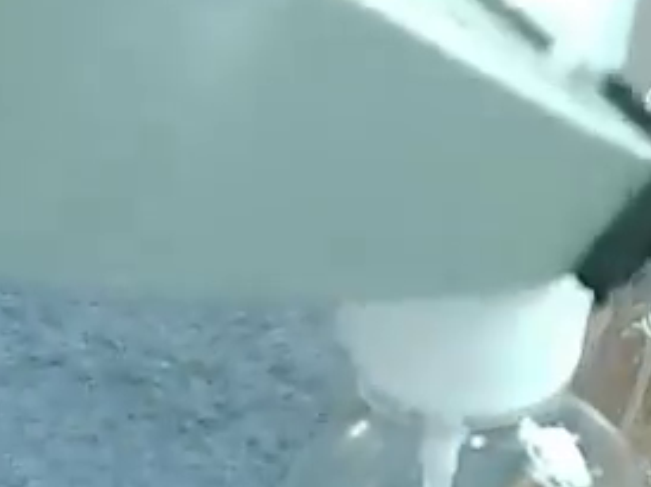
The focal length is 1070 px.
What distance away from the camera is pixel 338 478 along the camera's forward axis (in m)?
0.109

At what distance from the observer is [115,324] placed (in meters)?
0.365

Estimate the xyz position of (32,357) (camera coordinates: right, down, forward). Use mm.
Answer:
(-90, 36, 350)

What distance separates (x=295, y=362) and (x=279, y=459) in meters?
0.045

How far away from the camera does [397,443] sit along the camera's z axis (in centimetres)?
10.5

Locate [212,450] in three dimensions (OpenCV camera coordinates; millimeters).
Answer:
(-32, 60, 314)

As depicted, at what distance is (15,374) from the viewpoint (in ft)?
1.126

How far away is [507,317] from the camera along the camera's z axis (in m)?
0.093

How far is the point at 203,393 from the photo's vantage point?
0.335 meters

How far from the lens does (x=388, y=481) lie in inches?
4.19

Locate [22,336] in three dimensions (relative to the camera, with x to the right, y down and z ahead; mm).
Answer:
(-95, 30, 360)

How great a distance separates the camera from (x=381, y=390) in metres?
0.102

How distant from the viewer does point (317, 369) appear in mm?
345
